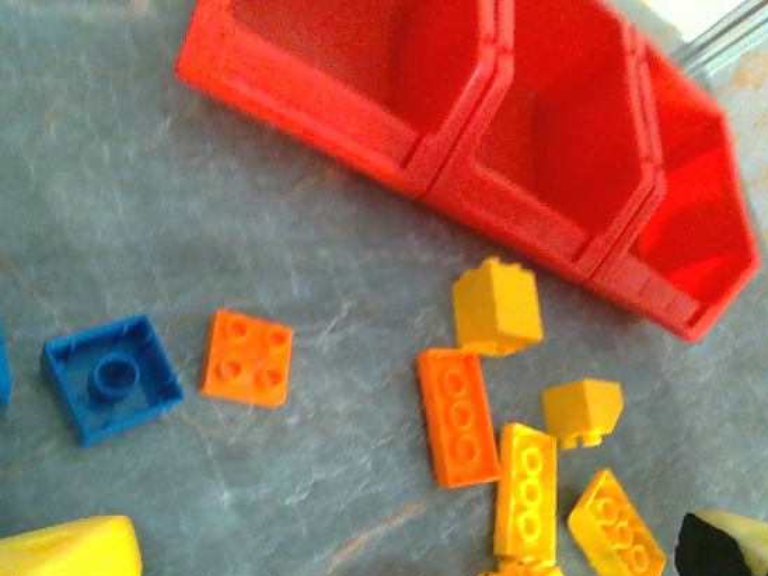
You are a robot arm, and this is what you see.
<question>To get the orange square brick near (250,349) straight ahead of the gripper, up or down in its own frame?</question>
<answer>down</answer>
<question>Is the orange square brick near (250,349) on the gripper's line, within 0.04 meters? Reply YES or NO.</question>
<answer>NO</answer>
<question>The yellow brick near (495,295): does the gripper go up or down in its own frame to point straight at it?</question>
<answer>down</answer>
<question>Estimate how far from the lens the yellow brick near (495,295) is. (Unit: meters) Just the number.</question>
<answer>0.275</answer>
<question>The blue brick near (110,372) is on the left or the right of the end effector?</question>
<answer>left</answer>
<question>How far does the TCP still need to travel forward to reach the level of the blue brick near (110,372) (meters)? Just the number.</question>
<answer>0.085</answer>
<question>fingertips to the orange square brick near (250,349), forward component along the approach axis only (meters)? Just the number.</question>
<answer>0.120</answer>
